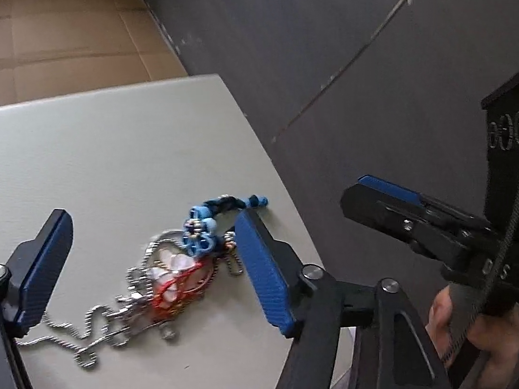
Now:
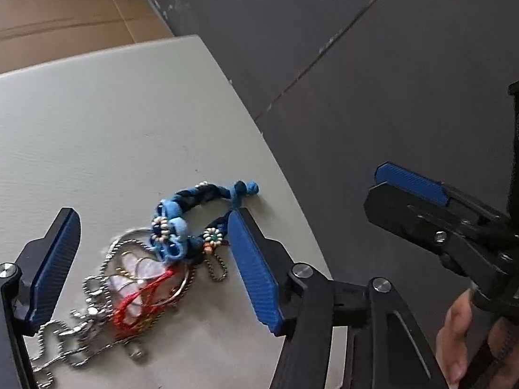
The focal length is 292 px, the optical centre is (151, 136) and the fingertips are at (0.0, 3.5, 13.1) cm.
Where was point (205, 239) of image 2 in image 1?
[226, 240]
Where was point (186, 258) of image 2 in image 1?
[214, 251]
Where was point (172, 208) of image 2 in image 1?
[203, 211]
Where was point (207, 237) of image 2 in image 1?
[228, 238]
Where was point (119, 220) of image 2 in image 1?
[157, 222]
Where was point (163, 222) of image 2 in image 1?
[197, 222]
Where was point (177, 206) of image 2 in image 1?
[207, 209]
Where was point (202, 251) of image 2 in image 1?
[225, 248]
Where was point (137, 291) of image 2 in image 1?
[172, 279]
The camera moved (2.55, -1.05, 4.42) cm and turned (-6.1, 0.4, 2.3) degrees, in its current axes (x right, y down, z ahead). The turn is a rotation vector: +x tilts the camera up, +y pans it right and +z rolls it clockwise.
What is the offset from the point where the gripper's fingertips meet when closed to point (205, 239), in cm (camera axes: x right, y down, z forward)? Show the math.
Same point in image 1: (226, 240)
Lens distortion: small
Without the rotation = (226, 240) rotated by (6.1, -0.4, -2.3) degrees = (225, 203)
Disparity in y = 203 - 239 = -36 px
Pixels from centre = 203 - 136 = 67 px
Depth = (focal length × move down - pixels from centre × move ahead) / disparity = (292 × (-1.05) - 67 × 4.42) / (-36) = (-306.6 - 296.14) / (-36) = -602.74 / (-36) = 16.7 cm
Right of the camera ≈ 3.3 cm
Down from the camera ≈ 6.3 cm
Offset = (right, down, depth) - fingertips = (3.3, 6.3, 16.7) - (0.0, 3.5, 13.1) = (3.3, 2.8, 3.6) cm
Would the fingertips close on that exact spot? no
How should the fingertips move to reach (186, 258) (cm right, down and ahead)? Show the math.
Same point in image 1: (214, 251)
Lens distortion: small
Without the rotation = (214, 251) rotated by (6.1, -0.4, -2.3) degrees = (214, 214)
Disparity in y = 214 - 258 = -44 px
Pixels from centre = 214 - 136 = 78 px
Depth = (focal length × move down - pixels from centre × move ahead) / disparity = (292 × (-1.05) - 78 × 4.42) / (-44) = (-306.6 - 344.76) / (-44) = -651.36 / (-44) = 14.8 cm
Right of the camera ≈ 1.9 cm
Down from the camera ≈ 6.6 cm
Offset = (right, down, depth) - fingertips = (1.9, 6.6, 14.8) - (0.0, 3.5, 13.1) = (1.9, 3.1, 1.7) cm
Would the fingertips close on that exact spot? no
